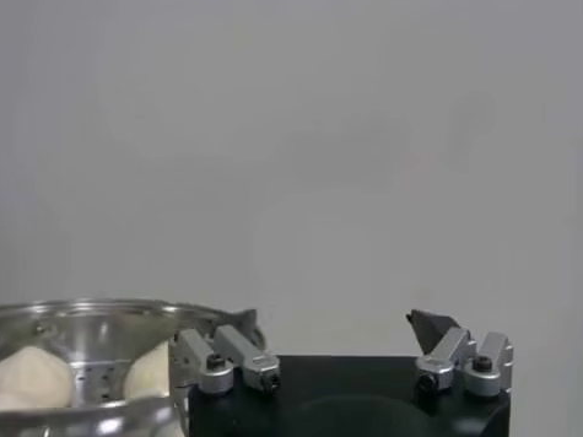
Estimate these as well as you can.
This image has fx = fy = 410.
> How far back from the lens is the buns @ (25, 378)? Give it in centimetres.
35 cm
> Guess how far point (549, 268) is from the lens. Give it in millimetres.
465 mm
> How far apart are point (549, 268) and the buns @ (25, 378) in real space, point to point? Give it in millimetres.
550 mm
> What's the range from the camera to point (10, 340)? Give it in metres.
0.43 m
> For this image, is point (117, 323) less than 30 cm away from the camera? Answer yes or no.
No
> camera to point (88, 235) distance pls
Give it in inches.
32 in
